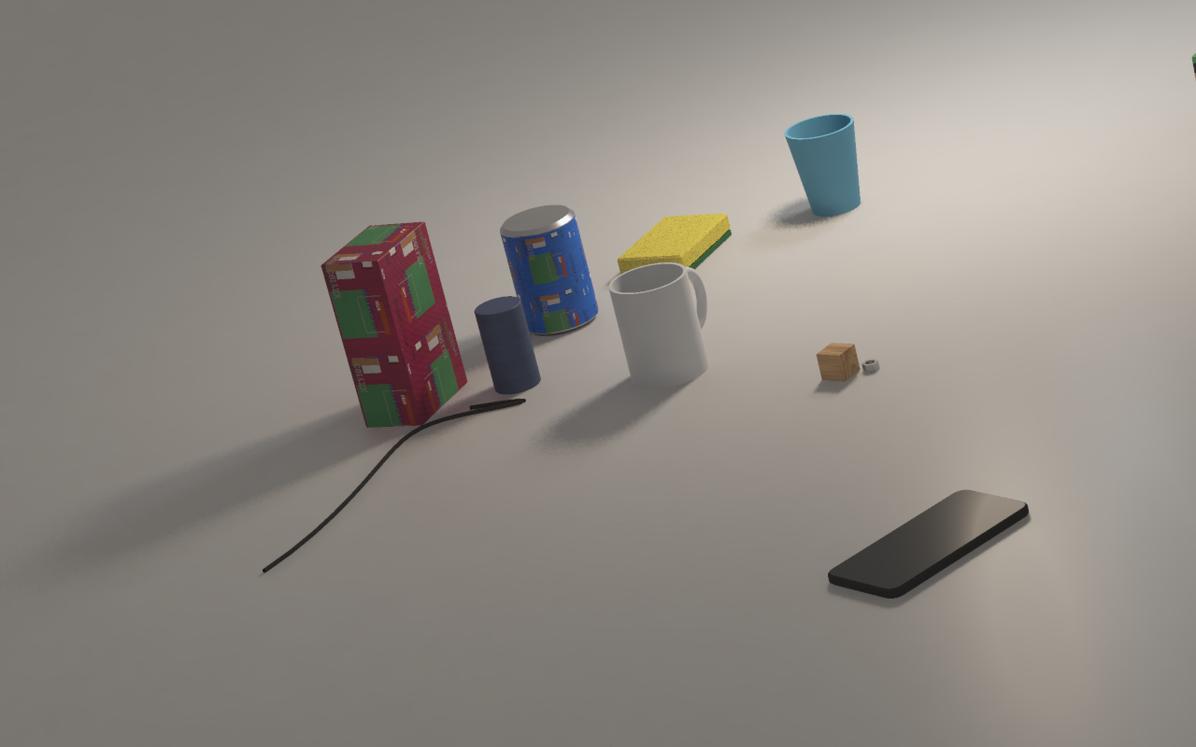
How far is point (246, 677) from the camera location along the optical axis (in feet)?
8.63

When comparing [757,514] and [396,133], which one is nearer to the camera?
[757,514]

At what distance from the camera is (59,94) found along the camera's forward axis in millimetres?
4538

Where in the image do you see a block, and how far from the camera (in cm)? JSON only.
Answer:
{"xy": [838, 361], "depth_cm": 290.9}

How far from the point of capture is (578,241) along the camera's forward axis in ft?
10.44

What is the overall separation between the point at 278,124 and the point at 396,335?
1164 mm

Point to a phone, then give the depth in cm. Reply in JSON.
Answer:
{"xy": [928, 543], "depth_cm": 254.7}

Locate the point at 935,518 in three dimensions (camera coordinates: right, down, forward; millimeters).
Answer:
(263, 113, 2586)

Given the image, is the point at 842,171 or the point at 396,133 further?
the point at 396,133

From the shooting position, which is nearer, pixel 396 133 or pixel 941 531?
pixel 941 531

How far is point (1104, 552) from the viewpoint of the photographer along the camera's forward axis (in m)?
2.48

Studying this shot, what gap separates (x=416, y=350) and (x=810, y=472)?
0.47 metres

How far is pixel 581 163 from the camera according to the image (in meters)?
3.69

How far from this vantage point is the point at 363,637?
8.696 ft

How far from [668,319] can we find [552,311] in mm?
230

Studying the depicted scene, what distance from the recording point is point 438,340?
3086 mm

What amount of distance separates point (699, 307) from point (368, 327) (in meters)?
0.30

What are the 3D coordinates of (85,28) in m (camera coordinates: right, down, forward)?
(-0.753, -0.507, 4.872)

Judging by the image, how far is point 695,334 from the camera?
118.10 inches
